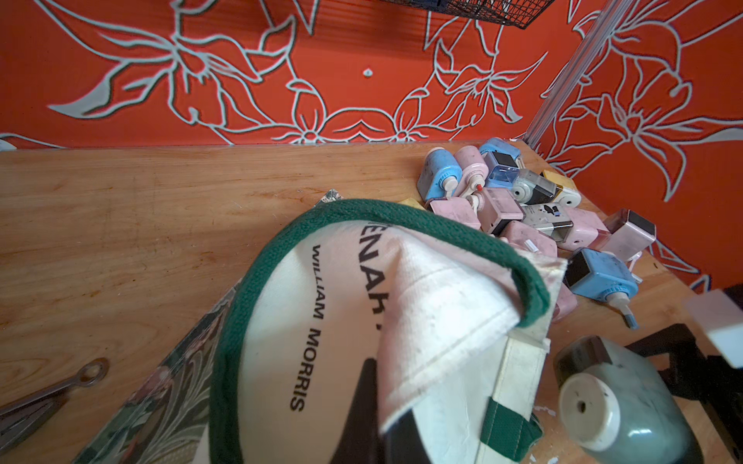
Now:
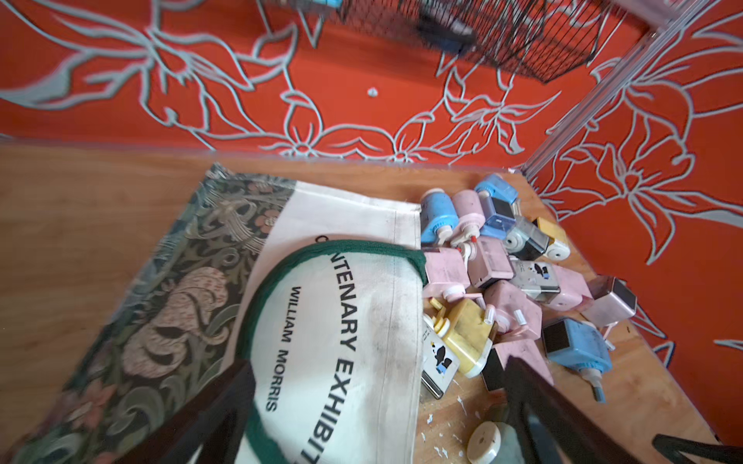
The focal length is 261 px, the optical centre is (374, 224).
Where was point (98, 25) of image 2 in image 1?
[132, 37]
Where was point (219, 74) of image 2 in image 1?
[232, 70]
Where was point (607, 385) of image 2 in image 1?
[639, 313]
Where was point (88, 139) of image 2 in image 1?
[126, 142]
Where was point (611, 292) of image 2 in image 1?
[627, 222]
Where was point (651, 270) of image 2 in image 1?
[669, 205]
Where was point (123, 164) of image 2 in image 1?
[157, 159]
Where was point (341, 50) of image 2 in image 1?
[334, 35]
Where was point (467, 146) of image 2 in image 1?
[464, 119]
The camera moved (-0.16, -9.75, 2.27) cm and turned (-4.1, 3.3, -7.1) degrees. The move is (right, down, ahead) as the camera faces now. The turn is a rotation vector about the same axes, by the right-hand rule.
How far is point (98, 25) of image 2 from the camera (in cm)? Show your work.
Match in image 1: (132, 37)
Lens distortion: small, but non-square pixels can throw off triangulation
Estimated depth ≈ 31.1 cm
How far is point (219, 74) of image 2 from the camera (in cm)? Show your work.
Match in image 1: (232, 70)
Lens distortion: small, but non-square pixels can throw off triangulation
Estimated depth ≈ 38.6 cm
